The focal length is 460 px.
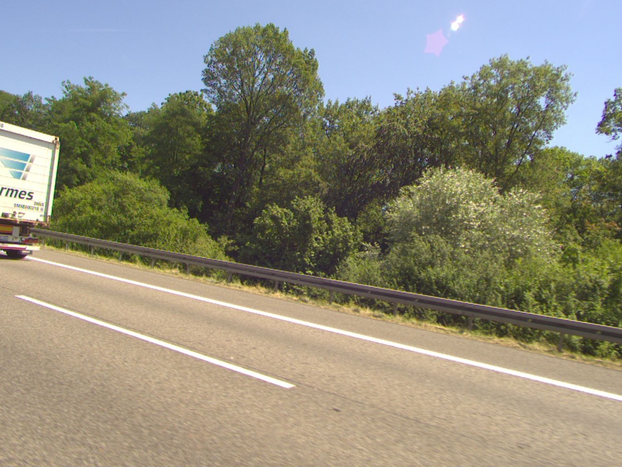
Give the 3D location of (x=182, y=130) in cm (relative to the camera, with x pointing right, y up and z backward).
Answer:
(-1475, 1129, -5292)

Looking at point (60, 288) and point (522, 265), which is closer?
point (60, 288)

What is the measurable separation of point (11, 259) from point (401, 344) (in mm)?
12505

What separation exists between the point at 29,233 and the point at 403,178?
34339 mm

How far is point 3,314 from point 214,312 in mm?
3778

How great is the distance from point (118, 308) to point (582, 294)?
1229 cm

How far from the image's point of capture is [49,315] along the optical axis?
6.93 meters

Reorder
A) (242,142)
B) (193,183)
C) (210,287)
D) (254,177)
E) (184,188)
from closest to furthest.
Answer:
1. (210,287)
2. (242,142)
3. (184,188)
4. (193,183)
5. (254,177)

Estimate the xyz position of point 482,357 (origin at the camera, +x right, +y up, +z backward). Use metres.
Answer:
(3.12, -2.18, -8.36)

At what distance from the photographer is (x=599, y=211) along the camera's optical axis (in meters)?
46.1

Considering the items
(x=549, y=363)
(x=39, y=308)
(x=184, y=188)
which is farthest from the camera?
(x=184, y=188)

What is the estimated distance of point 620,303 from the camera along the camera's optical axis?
42.2 feet

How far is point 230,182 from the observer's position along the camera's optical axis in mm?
55627

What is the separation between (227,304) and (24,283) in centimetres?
435

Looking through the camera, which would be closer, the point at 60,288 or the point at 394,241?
the point at 60,288

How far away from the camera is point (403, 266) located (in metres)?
15.8

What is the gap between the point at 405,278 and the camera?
50.8 feet

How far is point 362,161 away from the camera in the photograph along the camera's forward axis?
39597mm

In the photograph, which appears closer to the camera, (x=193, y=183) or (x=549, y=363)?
(x=549, y=363)

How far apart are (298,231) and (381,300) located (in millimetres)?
6983

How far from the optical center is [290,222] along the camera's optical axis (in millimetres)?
18697

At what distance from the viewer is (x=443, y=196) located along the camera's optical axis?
696 inches

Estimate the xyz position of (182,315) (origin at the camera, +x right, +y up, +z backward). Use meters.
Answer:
(-2.38, -1.46, -8.46)
